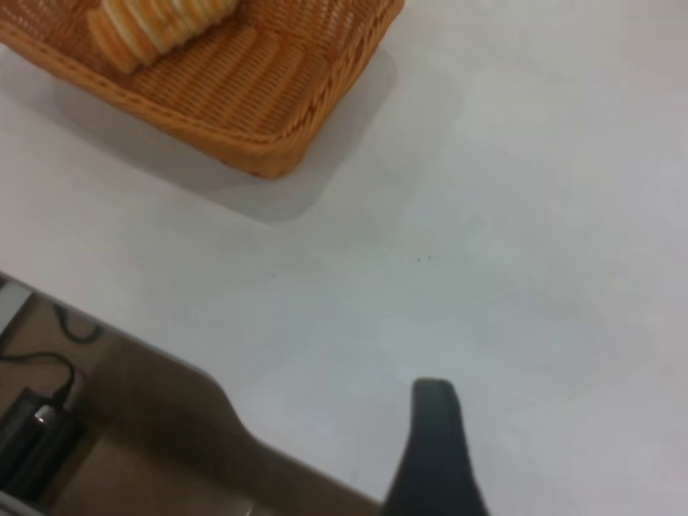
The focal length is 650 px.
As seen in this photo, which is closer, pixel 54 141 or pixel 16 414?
pixel 54 141

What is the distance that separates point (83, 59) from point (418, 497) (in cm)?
54.9

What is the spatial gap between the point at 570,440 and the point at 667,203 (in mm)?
215

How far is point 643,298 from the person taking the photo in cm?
49.4

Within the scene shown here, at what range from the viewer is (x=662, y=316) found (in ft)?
1.603

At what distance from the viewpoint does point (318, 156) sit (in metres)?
0.537

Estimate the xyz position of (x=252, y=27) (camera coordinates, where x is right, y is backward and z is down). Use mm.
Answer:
(-75, -572, -205)

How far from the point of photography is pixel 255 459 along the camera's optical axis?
1.269 metres

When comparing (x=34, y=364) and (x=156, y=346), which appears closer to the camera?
(x=156, y=346)

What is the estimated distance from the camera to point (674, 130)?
56.1 centimetres

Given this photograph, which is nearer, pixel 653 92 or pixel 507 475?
pixel 507 475

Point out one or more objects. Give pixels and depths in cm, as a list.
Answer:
- basket [270,97]: 53.9 cm

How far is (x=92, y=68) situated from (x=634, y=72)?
0.468m

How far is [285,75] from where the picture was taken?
0.550 m

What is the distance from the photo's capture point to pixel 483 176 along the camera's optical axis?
0.534 m

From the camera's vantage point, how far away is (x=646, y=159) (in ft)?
1.796

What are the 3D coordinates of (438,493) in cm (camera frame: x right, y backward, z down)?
(1.3, -8.8, 3.1)

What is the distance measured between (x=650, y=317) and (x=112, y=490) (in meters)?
1.074
